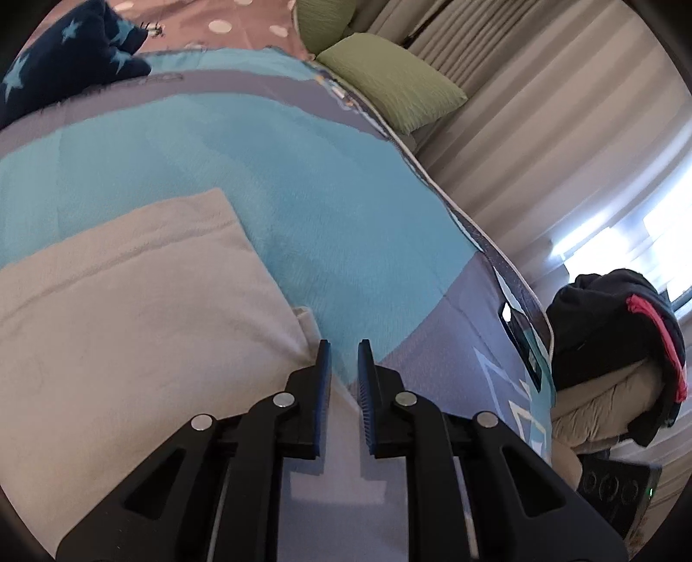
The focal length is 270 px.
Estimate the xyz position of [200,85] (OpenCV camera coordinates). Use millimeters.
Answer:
(-138, -189, 177)

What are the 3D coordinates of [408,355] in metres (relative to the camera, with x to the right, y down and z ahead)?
(0.037, 0.041, 0.142)

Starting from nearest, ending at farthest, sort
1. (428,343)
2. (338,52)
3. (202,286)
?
(202,286) → (428,343) → (338,52)

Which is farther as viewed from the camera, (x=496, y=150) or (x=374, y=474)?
(x=496, y=150)

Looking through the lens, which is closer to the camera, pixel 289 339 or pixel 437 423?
pixel 437 423

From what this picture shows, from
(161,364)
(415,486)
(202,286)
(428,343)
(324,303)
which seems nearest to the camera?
(415,486)

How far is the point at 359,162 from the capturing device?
9.70 inches

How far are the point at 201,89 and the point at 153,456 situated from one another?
0.270m

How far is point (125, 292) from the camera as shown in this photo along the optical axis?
0.074 m

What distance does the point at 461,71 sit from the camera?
0.688 meters

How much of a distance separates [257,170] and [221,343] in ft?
0.367

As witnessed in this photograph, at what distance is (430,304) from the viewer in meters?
0.182

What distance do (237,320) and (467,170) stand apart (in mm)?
1072

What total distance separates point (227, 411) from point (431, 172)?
112.4 cm

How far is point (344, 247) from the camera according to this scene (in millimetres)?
157

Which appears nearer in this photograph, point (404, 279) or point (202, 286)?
point (202, 286)

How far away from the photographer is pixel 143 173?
0.341 ft

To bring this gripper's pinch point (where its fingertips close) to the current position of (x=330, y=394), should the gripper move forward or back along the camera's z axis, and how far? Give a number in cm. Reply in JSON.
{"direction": "back", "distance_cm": 2.8}

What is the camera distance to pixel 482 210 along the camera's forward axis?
941 mm

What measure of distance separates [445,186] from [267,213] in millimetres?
1040

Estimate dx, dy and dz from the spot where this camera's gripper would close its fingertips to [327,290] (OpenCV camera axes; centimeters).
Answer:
(-0.7, -3.0, 0.3)

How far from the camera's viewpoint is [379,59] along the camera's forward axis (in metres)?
0.664

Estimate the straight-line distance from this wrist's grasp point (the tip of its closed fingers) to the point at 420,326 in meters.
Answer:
0.059

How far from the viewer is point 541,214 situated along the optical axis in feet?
2.570

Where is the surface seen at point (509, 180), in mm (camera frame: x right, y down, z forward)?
(635, -383, 817)

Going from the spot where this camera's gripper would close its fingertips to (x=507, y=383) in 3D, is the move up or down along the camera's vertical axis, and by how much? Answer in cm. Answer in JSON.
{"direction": "down", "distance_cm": 5.9}

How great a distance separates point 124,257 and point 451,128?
3.611 feet
